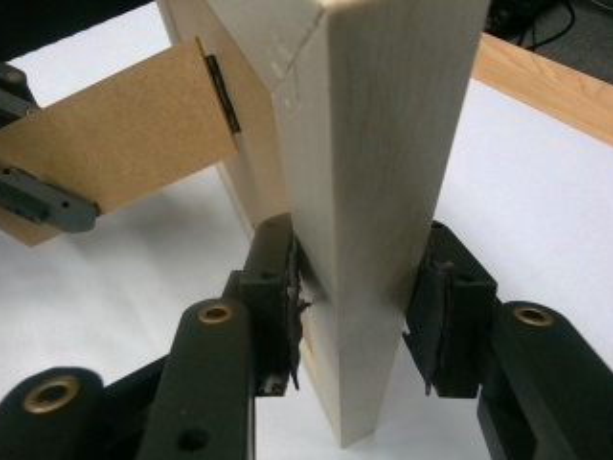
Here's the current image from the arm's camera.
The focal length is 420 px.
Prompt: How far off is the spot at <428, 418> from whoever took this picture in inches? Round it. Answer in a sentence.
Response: The distance from the camera to the spot at <428, 418> is 8 in.

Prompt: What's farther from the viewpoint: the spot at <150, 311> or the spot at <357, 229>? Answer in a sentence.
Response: As for the spot at <150, 311> and the spot at <357, 229>, the farther away is the spot at <150, 311>.

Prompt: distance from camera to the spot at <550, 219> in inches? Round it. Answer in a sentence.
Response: Seen from the camera, the spot at <550, 219> lies at a depth of 10 in.

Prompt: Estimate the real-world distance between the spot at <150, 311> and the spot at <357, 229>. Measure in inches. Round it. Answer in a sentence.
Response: A string stretched from the spot at <150, 311> to the spot at <357, 229> would measure 8 in.

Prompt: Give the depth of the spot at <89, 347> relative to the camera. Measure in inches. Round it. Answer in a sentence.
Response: From the lens, the spot at <89, 347> is about 9 in away.

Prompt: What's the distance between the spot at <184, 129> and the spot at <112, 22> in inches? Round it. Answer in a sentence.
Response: The distance of the spot at <184, 129> from the spot at <112, 22> is about 15 in.

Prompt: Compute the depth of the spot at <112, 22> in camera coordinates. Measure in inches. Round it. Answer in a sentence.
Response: The depth of the spot at <112, 22> is 19 in.

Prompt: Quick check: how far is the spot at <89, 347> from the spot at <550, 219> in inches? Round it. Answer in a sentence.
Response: The direct distance between the spot at <89, 347> and the spot at <550, 219> works out to 11 in.

